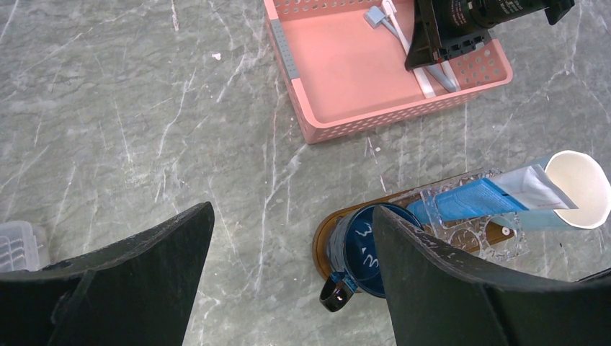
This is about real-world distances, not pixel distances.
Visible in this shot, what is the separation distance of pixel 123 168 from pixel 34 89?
14.8 cm

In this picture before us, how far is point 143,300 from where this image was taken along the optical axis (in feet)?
0.282

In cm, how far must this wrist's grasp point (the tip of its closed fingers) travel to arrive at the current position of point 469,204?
21.1

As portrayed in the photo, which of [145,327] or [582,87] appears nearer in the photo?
[145,327]

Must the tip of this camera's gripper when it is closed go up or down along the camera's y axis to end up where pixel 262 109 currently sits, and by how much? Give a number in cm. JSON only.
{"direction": "up", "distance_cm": 10.6}

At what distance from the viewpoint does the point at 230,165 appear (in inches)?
15.71

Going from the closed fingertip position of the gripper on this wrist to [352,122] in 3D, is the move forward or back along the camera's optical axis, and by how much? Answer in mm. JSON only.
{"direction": "forward", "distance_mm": 211}

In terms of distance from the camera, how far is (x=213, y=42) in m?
0.435

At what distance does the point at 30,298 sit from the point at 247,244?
0.337 metres

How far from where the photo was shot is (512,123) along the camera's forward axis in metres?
0.493

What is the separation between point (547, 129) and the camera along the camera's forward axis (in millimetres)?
503

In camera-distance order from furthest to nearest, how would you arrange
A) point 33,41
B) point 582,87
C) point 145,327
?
point 582,87 → point 33,41 → point 145,327

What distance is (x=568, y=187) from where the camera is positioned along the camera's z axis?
1.134 feet

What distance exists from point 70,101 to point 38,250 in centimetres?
18.0

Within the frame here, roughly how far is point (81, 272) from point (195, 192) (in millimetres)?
328

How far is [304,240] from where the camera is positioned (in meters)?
0.393

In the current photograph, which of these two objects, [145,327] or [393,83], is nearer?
[145,327]

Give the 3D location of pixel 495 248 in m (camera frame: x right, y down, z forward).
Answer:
(0.206, 0.079, 0.334)

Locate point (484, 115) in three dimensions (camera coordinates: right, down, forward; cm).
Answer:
(28.4, -9.4, 48.7)

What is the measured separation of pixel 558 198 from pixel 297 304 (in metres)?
0.284

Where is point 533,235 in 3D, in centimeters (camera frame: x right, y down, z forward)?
(33.7, 8.9, 45.3)

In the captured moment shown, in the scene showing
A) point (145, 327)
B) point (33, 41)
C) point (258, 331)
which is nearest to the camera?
point (145, 327)

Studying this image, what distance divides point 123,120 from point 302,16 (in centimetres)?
28.9

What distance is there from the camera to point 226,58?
43.3 centimetres

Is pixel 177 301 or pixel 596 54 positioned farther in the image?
pixel 596 54

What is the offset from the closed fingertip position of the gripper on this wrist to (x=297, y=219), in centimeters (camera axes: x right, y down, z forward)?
(-0.4, 3.9, 24.9)

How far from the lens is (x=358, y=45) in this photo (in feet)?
1.552
